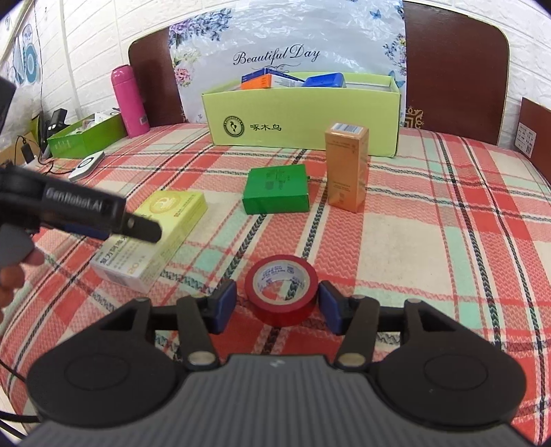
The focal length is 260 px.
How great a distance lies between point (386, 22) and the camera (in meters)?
0.30

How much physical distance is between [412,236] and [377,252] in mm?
40

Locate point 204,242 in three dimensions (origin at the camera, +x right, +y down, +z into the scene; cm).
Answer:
(-6.3, 1.7, 21.6)

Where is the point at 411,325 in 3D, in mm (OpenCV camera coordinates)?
(43, 33, 69)

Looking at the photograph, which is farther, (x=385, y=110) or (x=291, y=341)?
(x=385, y=110)

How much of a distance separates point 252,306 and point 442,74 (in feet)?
1.51

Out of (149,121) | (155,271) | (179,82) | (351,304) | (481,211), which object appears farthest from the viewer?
(149,121)

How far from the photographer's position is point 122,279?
17.2cm

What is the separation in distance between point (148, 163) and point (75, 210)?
1.005 ft

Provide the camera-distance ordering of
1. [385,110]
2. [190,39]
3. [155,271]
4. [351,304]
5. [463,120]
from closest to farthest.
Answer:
[351,304] → [155,271] → [385,110] → [463,120] → [190,39]

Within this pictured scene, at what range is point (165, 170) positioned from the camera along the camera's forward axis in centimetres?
34.7

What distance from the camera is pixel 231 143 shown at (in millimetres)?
373

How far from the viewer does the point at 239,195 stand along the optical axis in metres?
0.27

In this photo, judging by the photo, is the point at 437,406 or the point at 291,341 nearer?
the point at 437,406

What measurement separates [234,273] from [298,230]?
0.07m

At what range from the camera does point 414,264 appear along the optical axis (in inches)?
6.91

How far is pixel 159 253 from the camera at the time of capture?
190 millimetres

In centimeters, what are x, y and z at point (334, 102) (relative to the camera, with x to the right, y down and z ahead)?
(7.0, -14.6, 27.9)

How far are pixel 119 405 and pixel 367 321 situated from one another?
74 mm

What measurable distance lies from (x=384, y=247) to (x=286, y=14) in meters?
0.42

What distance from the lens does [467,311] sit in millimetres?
134

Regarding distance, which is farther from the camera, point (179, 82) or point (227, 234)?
point (179, 82)

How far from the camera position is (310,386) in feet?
0.15
